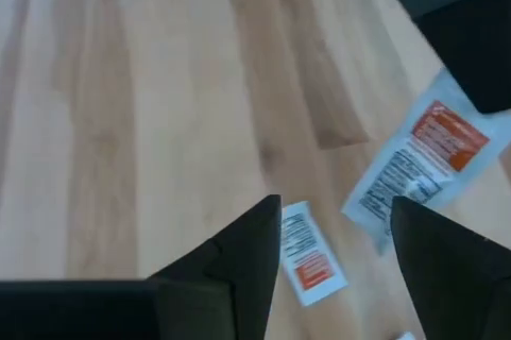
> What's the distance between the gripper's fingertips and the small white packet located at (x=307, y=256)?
12.6 centimetres.
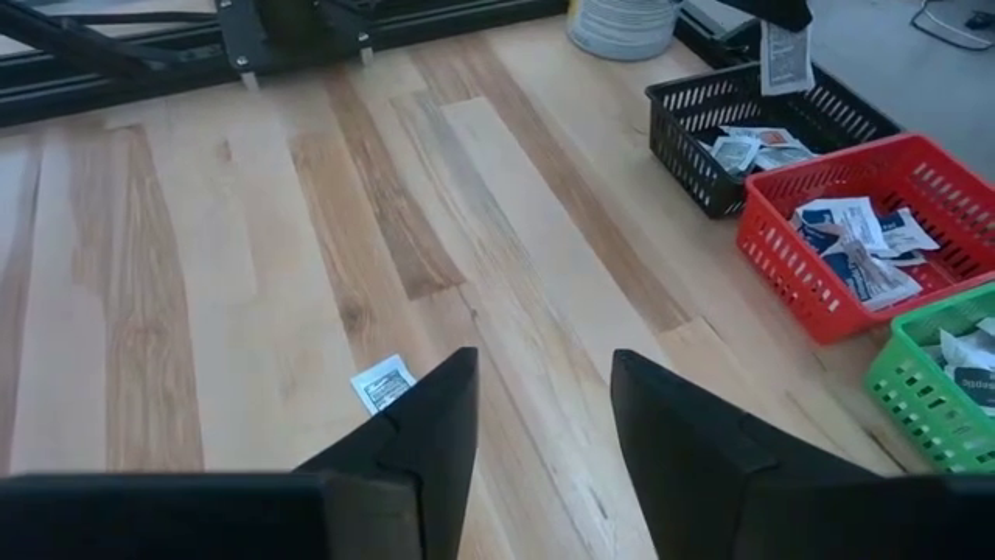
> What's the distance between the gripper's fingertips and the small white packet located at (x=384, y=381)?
20.3 centimetres.
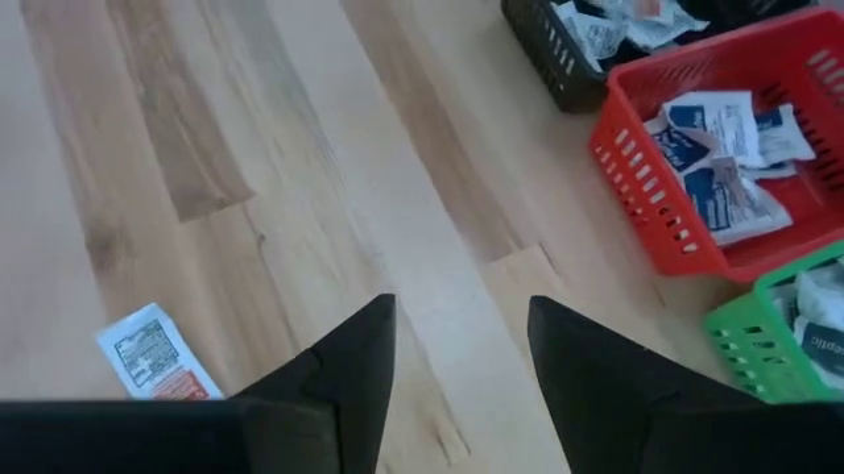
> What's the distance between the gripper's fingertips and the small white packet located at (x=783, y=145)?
26.3 centimetres.
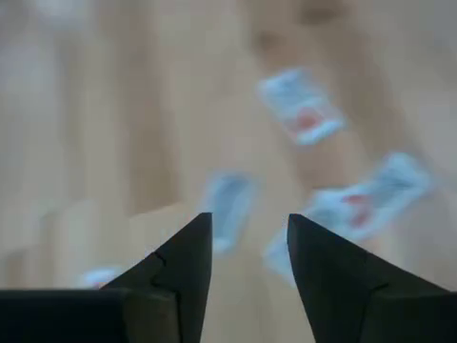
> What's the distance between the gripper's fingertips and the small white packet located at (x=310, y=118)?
14.2 centimetres.
